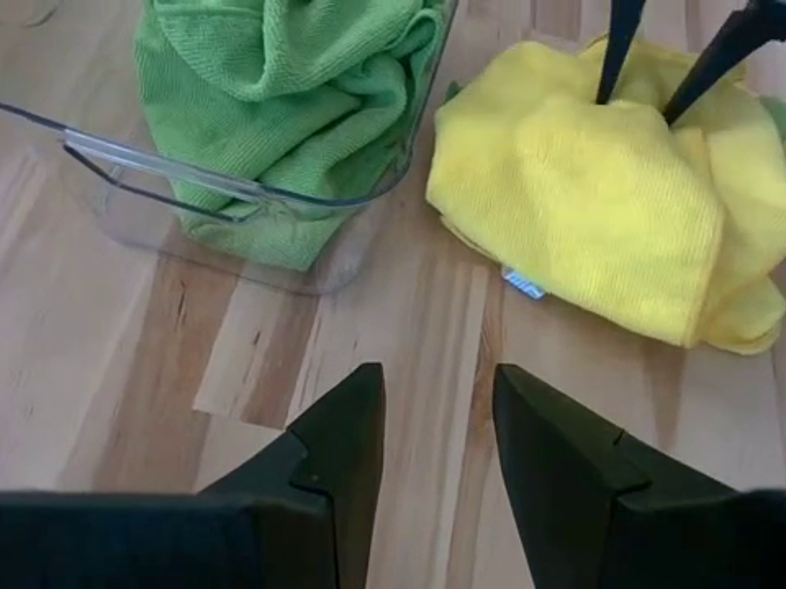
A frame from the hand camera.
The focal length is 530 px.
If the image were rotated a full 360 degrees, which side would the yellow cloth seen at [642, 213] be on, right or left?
right
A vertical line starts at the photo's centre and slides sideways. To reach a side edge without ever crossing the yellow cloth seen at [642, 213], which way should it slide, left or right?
left
